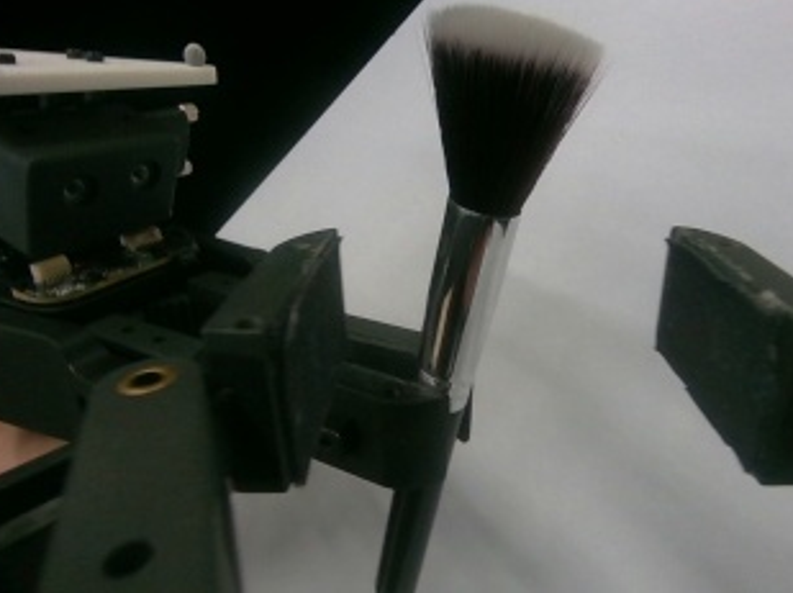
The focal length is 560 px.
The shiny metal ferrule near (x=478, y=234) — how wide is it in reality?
1.2 cm
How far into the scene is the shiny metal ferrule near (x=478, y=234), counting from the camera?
9.3 cm
